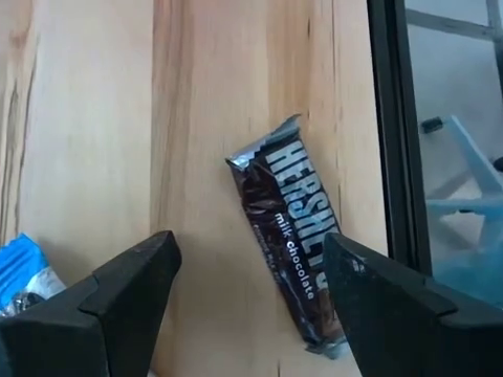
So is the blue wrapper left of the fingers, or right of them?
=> Going by the photo, left.
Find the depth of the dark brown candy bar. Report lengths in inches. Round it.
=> The camera is 4 inches from the dark brown candy bar.
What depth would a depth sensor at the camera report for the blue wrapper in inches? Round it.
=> Looks like 4 inches.
